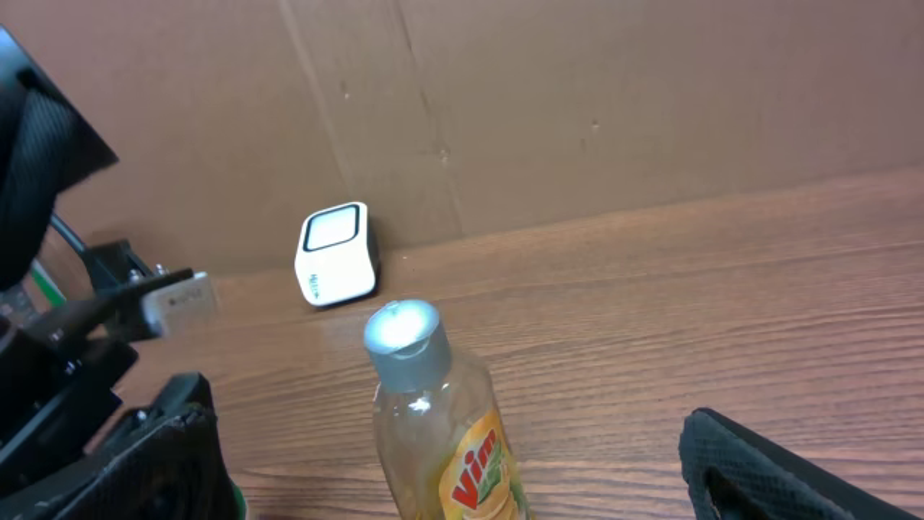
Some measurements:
What's the camera's distance to the bottle @ <441, 438>? A rough figure will do. Reply in plain English.
Looks like 19 cm.

Please state the horizontal and vertical adjustment that aligns the gripper's axis with the bottle @ <441, 438>. A rough figure will do. Reply in plain English.
About 1 cm to the left and 7 cm down.

